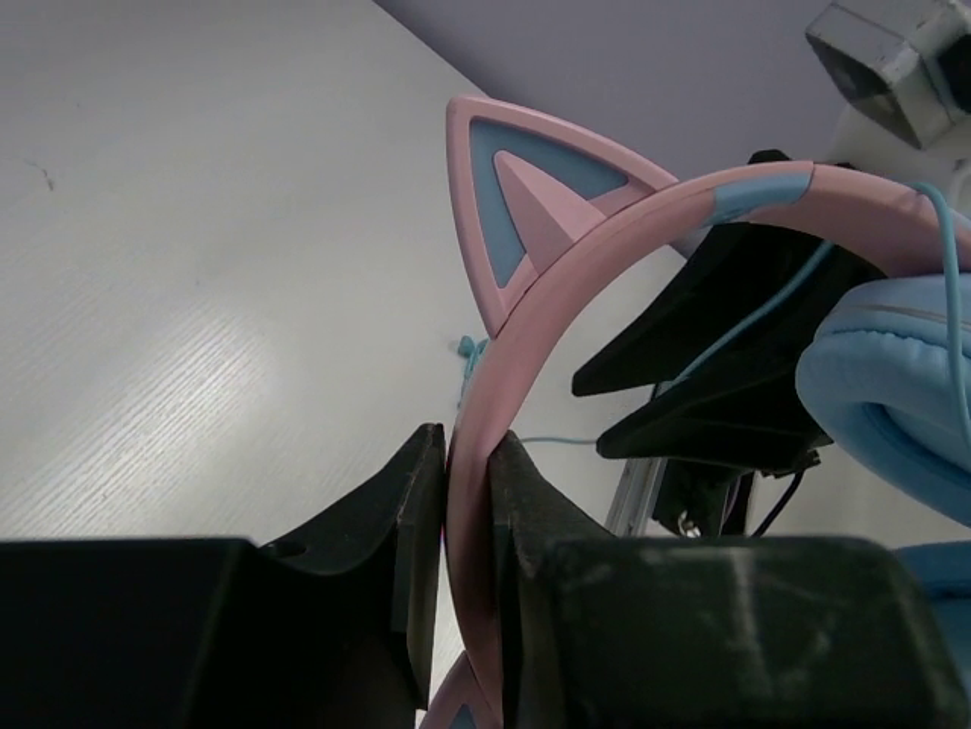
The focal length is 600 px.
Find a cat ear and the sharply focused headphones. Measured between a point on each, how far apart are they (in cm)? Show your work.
Cat ear: at (534, 181), depth ~ 12.8 cm
Sharply focused headphones: at (562, 208), depth ~ 12.8 cm
Gap in the image plane ~ 0.8 cm
Depth gap = 12.8 - 12.8 = 0.0 cm
Total distance = sqrt(gap in the image plane**2 + depth gap**2) = sqrt(0.8**2 + 0.0**2) = 0.8 cm
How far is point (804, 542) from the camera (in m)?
0.034
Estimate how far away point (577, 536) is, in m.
0.079
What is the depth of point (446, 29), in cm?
70.7
